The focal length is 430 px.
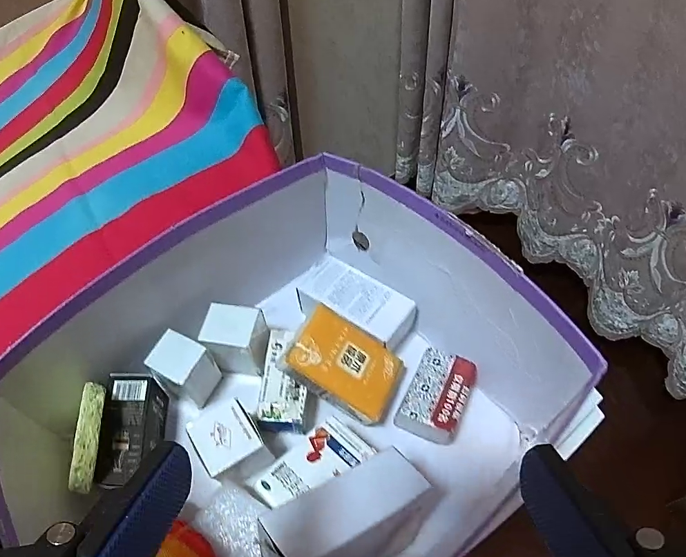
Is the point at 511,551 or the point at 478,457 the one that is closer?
the point at 478,457

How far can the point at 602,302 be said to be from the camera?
0.81 metres

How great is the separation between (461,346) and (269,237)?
0.538 feet

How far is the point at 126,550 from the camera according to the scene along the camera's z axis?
65 mm

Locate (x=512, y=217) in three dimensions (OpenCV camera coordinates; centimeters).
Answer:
(45.6, -17.2, 108.9)

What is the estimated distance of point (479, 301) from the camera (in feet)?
0.87

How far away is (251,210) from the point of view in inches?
11.50

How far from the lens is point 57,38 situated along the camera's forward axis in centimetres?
47.4

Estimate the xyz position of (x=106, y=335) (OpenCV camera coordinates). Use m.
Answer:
(-0.162, 0.035, 0.257)

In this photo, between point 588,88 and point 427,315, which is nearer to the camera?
point 427,315

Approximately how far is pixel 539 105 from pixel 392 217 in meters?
0.67

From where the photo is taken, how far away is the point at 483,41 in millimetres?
731

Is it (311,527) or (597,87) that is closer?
(311,527)

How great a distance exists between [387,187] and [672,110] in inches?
24.26

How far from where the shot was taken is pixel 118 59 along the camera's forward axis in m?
0.40

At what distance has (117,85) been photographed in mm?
409

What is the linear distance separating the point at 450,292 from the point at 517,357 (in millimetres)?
64
